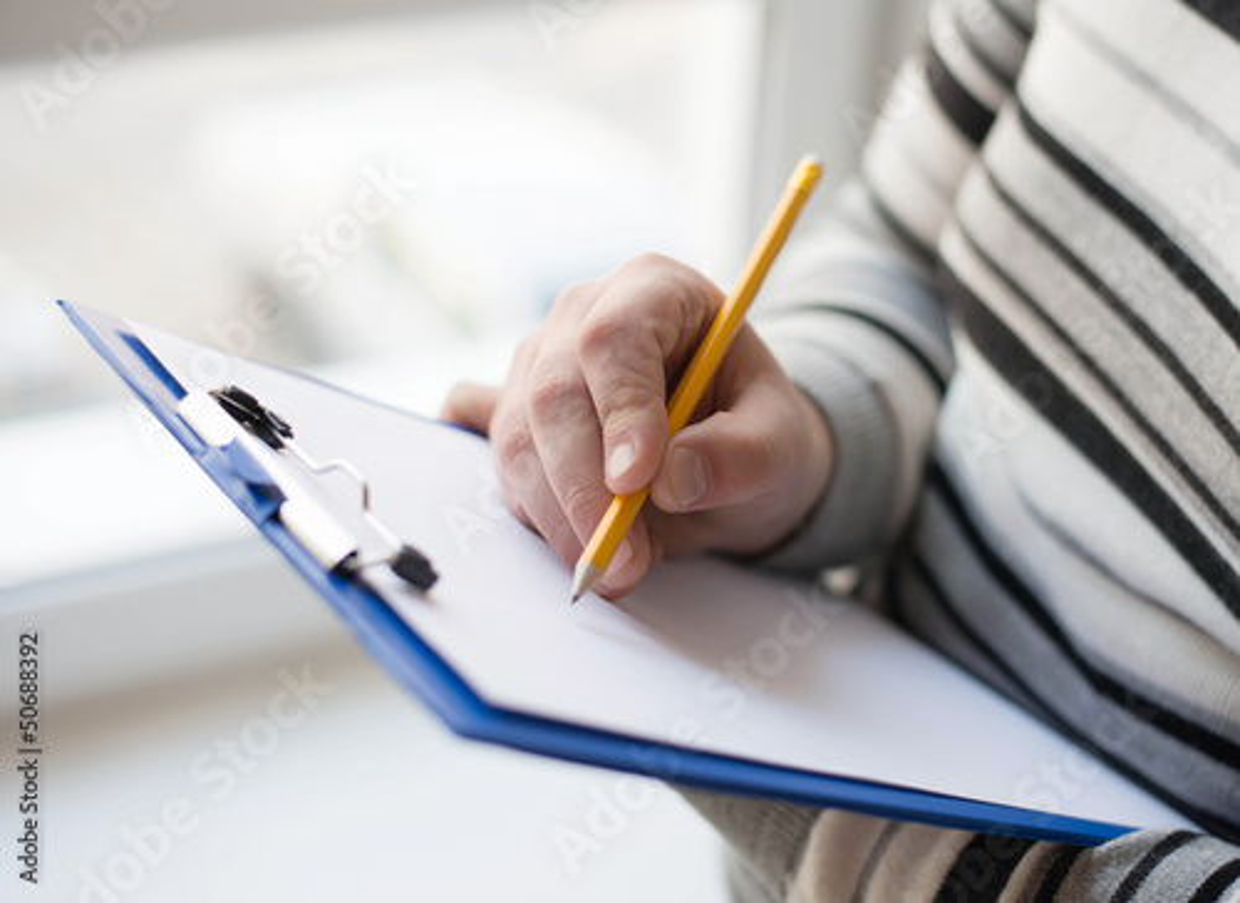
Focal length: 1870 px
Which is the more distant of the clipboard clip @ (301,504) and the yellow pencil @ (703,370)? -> The yellow pencil lies farther out.
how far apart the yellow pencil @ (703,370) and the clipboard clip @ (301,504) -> Around 13.8 cm, point to point.
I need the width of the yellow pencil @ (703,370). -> roughly 0.6 cm
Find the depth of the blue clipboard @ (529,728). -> Its depth is about 40.6 cm.
